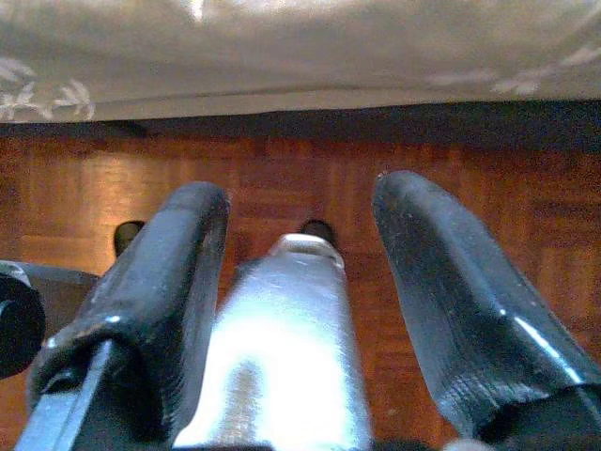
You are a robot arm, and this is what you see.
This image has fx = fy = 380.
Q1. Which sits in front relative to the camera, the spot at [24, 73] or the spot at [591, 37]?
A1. the spot at [591, 37]

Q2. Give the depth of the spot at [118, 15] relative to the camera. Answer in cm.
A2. 26.6 centimetres

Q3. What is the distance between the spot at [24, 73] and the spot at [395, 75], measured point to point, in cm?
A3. 34.3 centimetres

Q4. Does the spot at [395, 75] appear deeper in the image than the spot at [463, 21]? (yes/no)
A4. yes

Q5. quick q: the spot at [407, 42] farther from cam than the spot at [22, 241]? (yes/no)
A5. no

